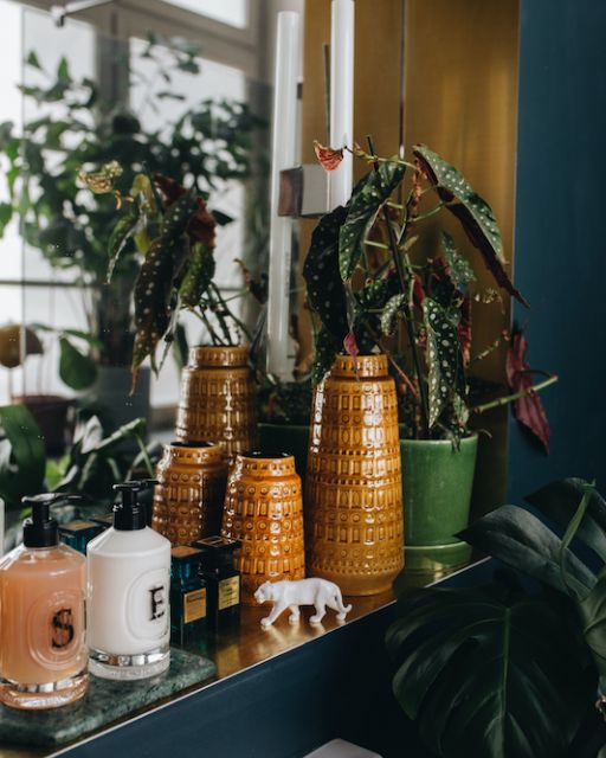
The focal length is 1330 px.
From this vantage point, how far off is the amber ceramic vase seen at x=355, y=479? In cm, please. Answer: The camera is 145.8 cm from the amber ceramic vase seen at x=355, y=479.
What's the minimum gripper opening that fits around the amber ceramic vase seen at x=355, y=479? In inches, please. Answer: 4.0 in, roughly.
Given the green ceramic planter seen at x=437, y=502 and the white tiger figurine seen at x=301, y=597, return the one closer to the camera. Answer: Pretty sure it's the white tiger figurine.
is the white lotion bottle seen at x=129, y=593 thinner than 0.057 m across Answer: No.
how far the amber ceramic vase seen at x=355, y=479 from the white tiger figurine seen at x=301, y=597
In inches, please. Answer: Best guess: 6.0 in.
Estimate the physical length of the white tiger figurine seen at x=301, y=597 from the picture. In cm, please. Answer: close to 10.0 cm
